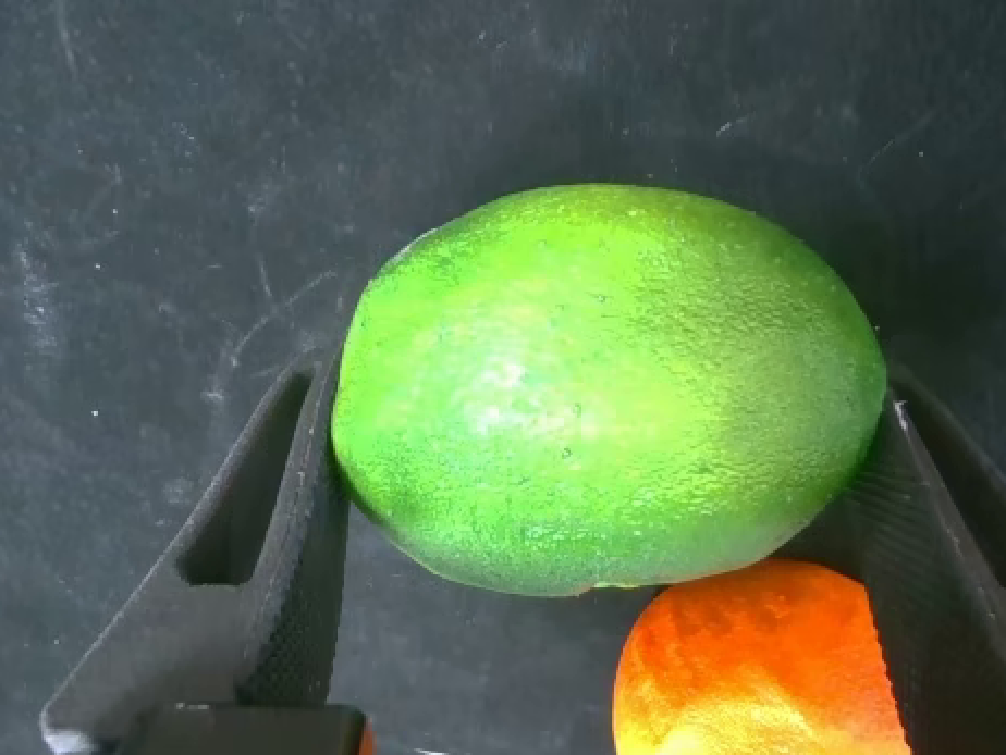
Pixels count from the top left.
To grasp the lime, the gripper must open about 2.1 inches.
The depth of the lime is 3.3 inches.
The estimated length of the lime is 3.0 inches.
